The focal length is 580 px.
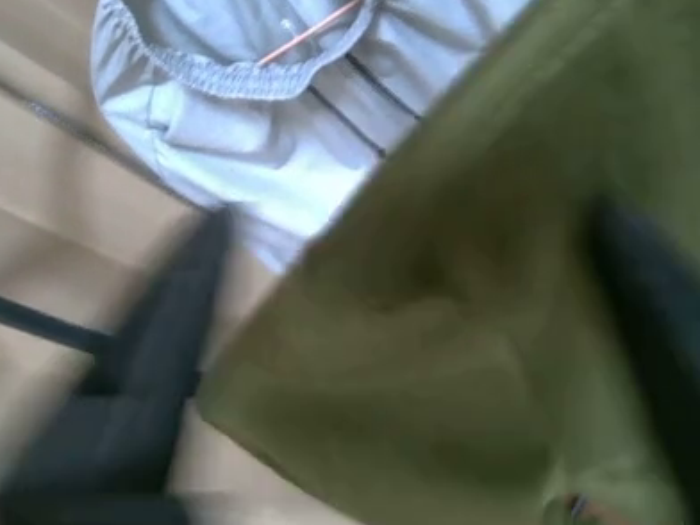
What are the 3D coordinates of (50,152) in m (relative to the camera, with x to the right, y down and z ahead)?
(-0.344, -0.127, 0.680)

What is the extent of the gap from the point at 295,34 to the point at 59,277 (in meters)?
0.45

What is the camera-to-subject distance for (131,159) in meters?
0.70

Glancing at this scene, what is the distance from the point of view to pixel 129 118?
634 millimetres

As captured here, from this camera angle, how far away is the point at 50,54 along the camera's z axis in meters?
0.63

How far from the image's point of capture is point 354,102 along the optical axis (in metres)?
0.55

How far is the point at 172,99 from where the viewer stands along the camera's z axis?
0.60 metres

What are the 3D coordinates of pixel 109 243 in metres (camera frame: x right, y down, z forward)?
(-0.320, -0.026, 0.793)

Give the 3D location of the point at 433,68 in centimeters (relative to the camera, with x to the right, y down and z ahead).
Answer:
(7.7, -17.8, 52.6)

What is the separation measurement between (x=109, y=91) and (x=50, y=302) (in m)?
0.29

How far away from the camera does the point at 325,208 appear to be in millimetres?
713

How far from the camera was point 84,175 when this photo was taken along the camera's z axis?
2.331 ft

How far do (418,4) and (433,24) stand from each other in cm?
2.3

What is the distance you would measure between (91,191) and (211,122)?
221mm

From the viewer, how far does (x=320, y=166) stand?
2.299ft

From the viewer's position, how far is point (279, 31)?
0.54m
